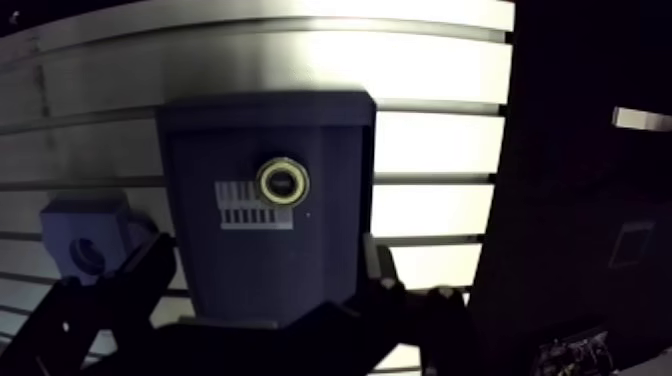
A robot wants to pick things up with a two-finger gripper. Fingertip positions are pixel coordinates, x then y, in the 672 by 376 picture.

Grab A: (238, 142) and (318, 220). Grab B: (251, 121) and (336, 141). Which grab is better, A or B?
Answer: A

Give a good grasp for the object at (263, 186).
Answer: [[241, 173], [322, 191]]

